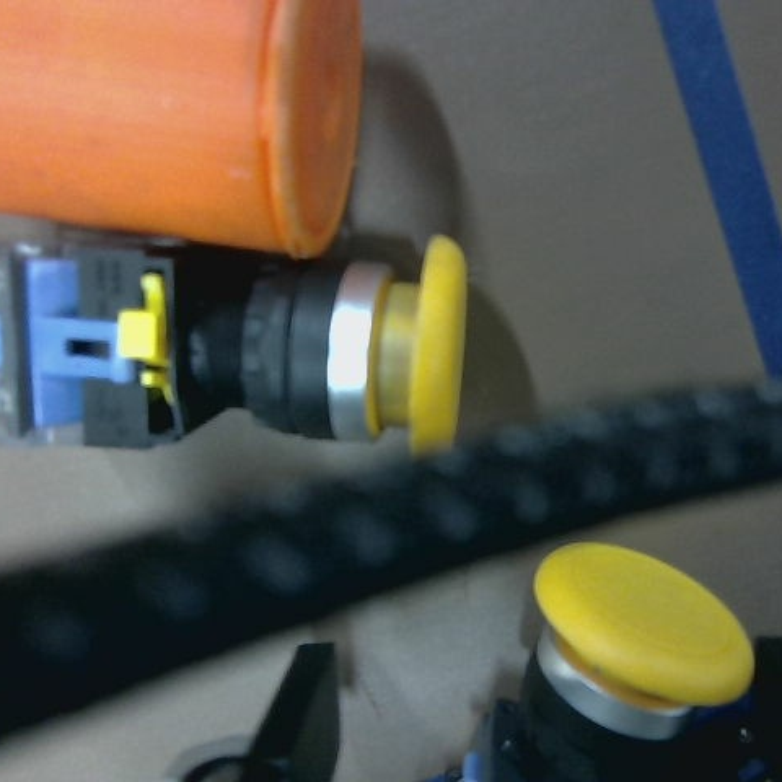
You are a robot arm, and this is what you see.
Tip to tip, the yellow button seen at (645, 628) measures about 0.036 meters.
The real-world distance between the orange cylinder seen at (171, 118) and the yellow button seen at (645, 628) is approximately 0.101 meters.
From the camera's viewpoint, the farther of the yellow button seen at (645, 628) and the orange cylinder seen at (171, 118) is the yellow button.
